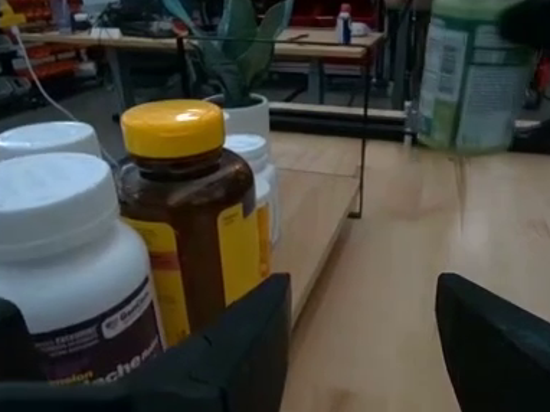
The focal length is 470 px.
Q: In a Ken Burns effect going from the yellow cap at column 172, row 127 to the small white bottle at column 53, row 136, does the view drift right or left?
A: left
Q: If the column index for the small white bottle at column 53, row 136 were accidentally copied from the yellow cap at column 172, row 127, would it be too small or too large, with columns numbered left to right?
A: too large
